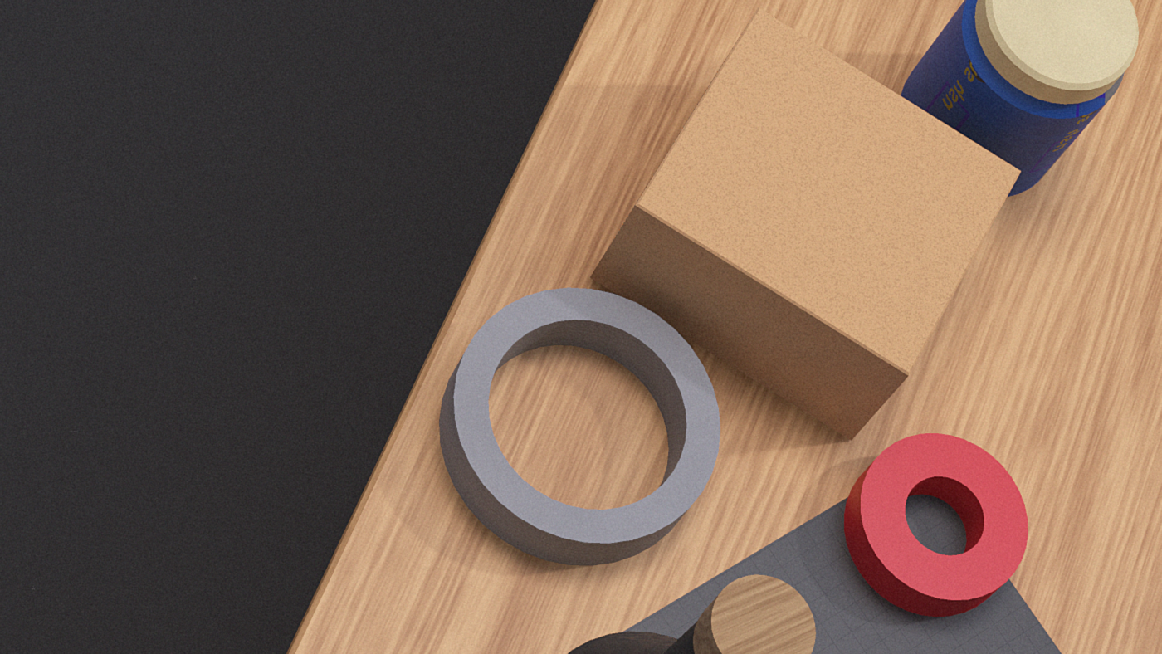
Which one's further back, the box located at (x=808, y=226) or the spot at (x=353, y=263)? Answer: the spot at (x=353, y=263)
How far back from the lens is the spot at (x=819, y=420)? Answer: roughly 130 cm
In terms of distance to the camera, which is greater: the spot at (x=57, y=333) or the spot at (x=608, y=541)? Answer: the spot at (x=57, y=333)
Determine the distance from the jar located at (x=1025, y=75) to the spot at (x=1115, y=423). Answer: roughly 15 cm
